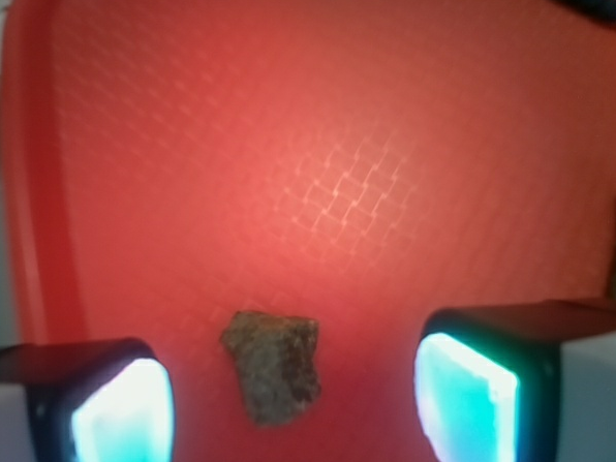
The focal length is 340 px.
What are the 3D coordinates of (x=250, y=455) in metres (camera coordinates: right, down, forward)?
(-0.021, 0.083, 0.120)

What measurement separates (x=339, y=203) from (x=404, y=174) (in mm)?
29

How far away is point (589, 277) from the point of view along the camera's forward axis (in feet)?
0.439

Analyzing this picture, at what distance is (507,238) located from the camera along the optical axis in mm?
136

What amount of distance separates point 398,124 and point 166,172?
3.80 inches

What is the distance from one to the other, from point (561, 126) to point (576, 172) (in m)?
0.021

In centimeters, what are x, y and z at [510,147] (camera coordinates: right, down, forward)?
(8.4, -3.5, 14.1)

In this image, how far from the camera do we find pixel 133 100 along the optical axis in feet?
0.459

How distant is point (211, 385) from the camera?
0.124m

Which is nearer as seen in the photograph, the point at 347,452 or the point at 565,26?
the point at 347,452

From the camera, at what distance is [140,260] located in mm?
130

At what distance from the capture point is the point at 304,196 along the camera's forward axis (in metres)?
0.136

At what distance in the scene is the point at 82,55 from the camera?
0.469ft

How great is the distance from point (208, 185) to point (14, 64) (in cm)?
10.0

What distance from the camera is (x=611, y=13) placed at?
152mm

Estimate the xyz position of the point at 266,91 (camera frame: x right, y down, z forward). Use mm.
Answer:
(-17, -58, 142)

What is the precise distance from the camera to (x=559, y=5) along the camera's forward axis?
0.153 metres

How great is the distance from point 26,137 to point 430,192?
0.164 metres

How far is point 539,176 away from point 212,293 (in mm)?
141

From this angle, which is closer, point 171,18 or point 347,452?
point 347,452
